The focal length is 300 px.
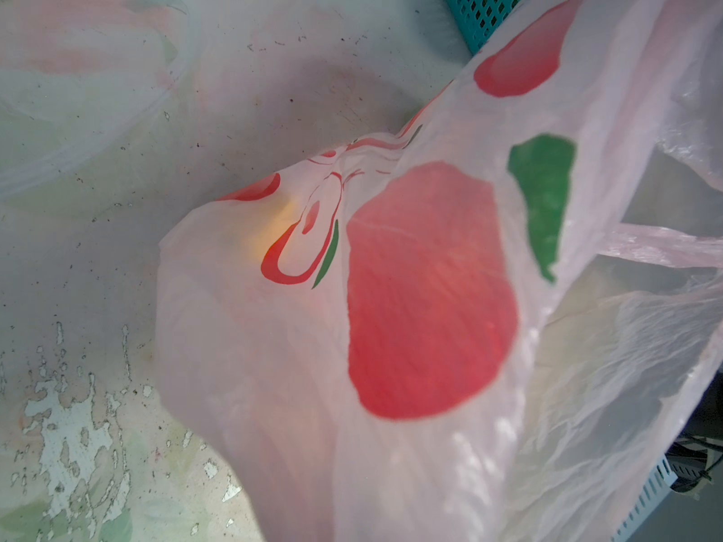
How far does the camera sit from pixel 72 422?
0.206m

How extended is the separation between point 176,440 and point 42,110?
0.916 ft

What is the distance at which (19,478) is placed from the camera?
0.618 ft

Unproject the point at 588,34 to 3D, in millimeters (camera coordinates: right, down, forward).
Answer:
(47, -46, 72)

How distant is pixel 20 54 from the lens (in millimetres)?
244

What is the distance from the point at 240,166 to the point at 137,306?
146 mm

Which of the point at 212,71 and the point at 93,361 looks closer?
the point at 93,361

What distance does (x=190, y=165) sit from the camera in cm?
27.0

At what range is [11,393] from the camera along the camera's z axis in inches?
7.75

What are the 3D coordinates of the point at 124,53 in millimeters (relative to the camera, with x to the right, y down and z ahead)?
(-215, -183, 272)

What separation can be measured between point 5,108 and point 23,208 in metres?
0.081

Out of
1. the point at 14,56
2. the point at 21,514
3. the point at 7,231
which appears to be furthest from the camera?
the point at 14,56

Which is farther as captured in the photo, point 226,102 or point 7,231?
point 226,102

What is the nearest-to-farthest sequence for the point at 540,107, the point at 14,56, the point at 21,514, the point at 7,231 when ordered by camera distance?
the point at 540,107 < the point at 21,514 < the point at 7,231 < the point at 14,56

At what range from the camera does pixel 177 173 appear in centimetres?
26.5

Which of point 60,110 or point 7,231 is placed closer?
point 7,231

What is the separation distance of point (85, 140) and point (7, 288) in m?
0.127

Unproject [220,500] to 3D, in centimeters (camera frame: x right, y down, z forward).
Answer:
(-11.6, 17.5, 22.7)

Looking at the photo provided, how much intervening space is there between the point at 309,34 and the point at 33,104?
0.845 ft

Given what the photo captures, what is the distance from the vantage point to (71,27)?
261mm

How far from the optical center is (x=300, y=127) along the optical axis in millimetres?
313

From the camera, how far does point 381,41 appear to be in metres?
0.365

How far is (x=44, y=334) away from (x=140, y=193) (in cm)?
12.7
